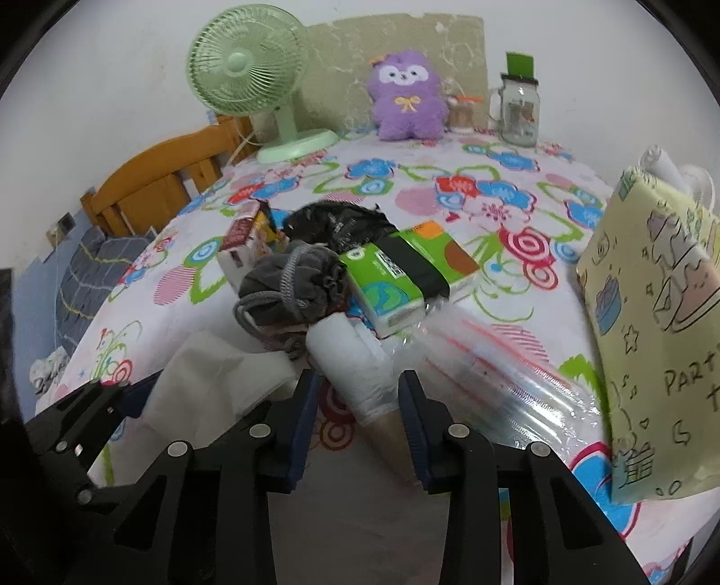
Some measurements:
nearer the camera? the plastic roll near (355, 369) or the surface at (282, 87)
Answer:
the plastic roll near (355, 369)
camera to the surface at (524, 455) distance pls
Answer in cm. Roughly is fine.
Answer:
7 cm
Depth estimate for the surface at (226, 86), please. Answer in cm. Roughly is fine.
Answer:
30 cm
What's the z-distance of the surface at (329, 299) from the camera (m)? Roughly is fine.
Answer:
0.15 m
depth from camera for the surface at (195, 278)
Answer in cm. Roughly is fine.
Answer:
23 cm
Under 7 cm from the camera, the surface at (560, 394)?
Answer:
no
